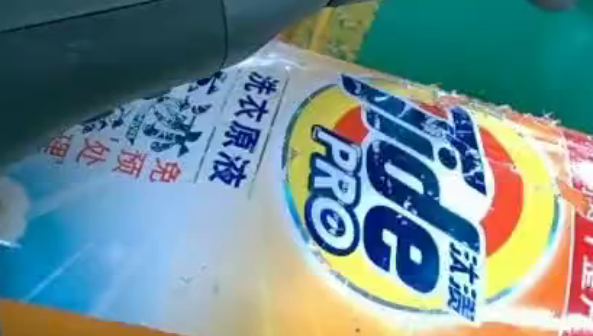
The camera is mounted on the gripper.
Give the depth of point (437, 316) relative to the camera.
Close to 0.123 m.
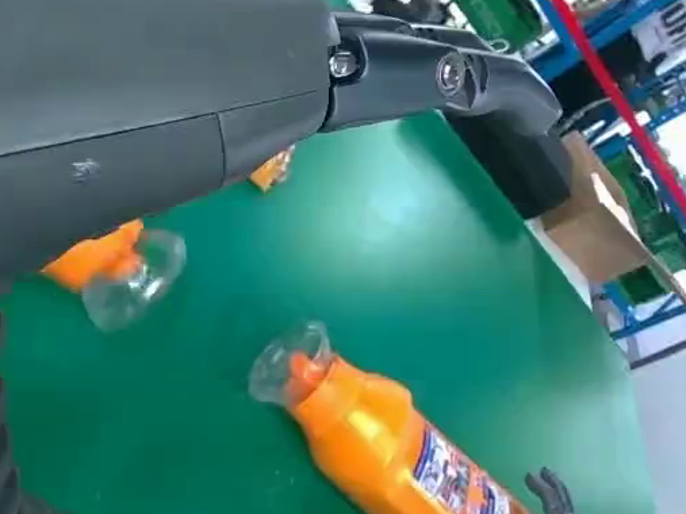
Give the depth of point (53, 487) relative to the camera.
Close to 0.292 m.
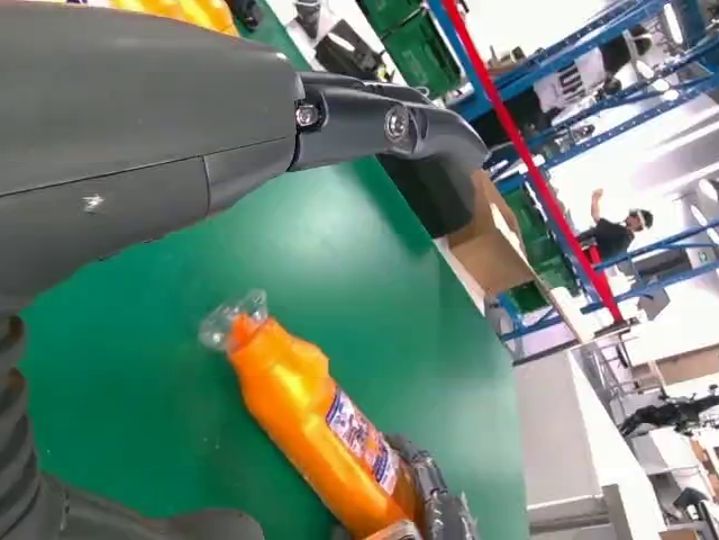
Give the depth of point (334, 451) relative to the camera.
Close to 0.389 m.
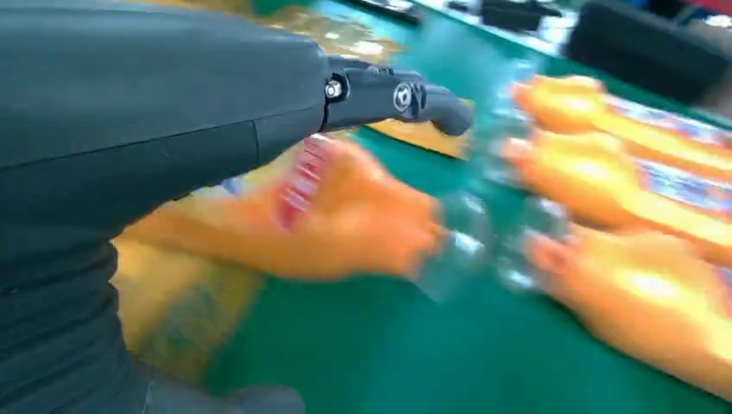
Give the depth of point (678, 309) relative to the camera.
Close to 0.207 m.
